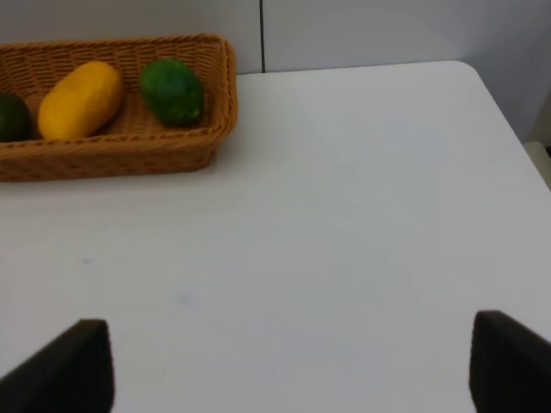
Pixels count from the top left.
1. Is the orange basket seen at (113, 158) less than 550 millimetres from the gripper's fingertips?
yes
